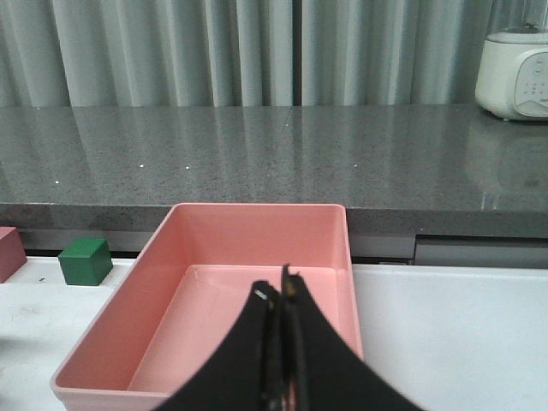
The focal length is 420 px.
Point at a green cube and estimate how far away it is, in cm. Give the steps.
Position in the image: (86, 263)
Opposite edges: (85, 238), (85, 284)
Span in the image = 284 − 238 = 46 px
Physical span ≈ 6.6 cm
Distance = focal length × physical span / span in the image = 420 × 6.6 / 46 = 60.3 cm
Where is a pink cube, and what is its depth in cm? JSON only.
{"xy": [14, 244], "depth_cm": 63.9}
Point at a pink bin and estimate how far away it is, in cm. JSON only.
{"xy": [181, 295], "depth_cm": 56.6}
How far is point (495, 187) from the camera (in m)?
0.64
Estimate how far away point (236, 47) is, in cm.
116.0
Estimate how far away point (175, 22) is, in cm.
111.8
